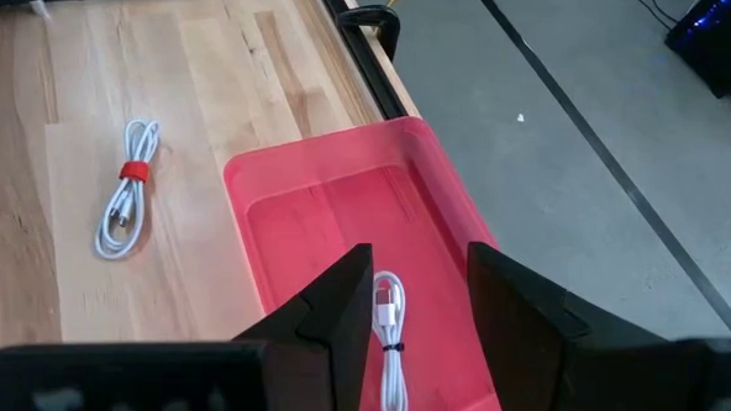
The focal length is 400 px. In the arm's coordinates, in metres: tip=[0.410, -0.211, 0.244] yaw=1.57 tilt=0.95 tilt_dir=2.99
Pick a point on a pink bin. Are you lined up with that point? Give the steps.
Pink bin: at (353, 201)
Spot straight below the gripper: (334, 382)
Offset right in the image ≈ 0.007 m
Offset up in the image ≈ 0.162 m
Image right, in the arm's axes = (cos(yaw), sin(yaw)) = (cos(1.57), sin(1.57)) = (0.001, 1.000)
Image up, in the arm's axes = (-sin(yaw), cos(yaw)) = (-1.000, 0.001)
Move = offset right · image right + offset up · image up = 0.007 · (0.001, 1.000) + 0.162 · (-1.000, 0.001) = (-0.162, 0.007) m
New position = tip + move = (0.410, -0.211) + (-0.162, 0.007) = (0.248, -0.204) m
Length of the move = √((-0.162)² + 0.007²) = 0.162 m
Lined up (within 0.02 m)? 0.162 ≥ 0.02, so no
